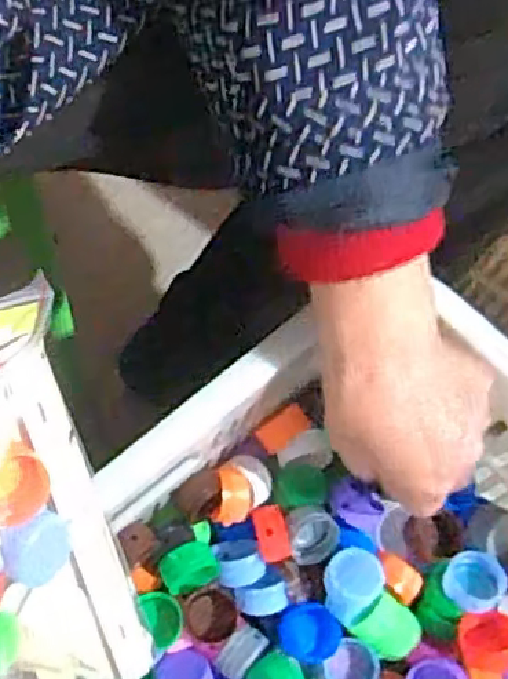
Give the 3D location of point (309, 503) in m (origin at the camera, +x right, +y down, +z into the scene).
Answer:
(0.032, 0.098, 0.495)

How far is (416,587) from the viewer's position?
0.491m

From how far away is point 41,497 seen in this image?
328 millimetres

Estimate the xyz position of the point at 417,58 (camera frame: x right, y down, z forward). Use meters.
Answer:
(0.065, -0.113, 0.348)

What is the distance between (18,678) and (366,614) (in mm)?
222

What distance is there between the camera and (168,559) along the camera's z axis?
0.461m

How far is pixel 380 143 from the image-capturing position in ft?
1.128

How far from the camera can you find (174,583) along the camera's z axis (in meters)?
0.466

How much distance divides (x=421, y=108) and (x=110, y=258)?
53.9 centimetres

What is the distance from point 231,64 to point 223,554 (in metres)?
0.285

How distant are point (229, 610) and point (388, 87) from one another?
0.300 metres

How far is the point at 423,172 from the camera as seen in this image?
360 mm

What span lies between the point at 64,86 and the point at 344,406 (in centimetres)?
19.5

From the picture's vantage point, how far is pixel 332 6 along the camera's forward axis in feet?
1.052

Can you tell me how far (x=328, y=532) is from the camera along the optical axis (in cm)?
50.1

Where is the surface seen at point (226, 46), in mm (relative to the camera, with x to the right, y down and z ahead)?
(-12, -117, 336)

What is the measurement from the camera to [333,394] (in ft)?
1.329
